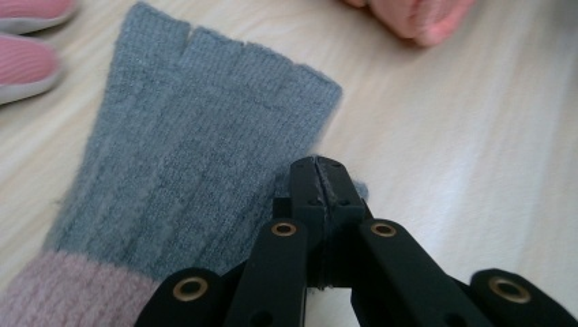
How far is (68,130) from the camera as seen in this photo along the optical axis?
0.119m

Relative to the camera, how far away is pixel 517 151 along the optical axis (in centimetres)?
13.5

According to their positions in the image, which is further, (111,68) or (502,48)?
(502,48)

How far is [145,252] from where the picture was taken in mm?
88

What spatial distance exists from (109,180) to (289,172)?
0.058 m

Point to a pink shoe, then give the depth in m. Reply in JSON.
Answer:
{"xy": [27, 47], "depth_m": 0.113}

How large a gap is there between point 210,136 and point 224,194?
2.1cm

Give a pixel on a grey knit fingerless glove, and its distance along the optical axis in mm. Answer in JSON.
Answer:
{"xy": [196, 157], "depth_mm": 99}

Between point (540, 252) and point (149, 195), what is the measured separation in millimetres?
151

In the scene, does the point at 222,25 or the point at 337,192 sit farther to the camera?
the point at 222,25

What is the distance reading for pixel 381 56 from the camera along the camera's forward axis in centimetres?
14.7

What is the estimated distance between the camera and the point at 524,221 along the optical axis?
0.124 metres

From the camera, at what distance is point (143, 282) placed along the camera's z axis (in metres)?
0.085

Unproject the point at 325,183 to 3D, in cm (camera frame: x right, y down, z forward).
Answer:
(1.0, 0.6, 8.6)

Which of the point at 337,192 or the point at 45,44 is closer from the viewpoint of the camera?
the point at 337,192

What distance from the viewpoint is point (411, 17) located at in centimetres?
12.5

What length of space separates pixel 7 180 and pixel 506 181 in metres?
0.202

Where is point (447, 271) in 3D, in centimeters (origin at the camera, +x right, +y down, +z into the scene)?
(6.1, 4.2, 11.3)

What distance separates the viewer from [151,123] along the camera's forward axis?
10.4 cm
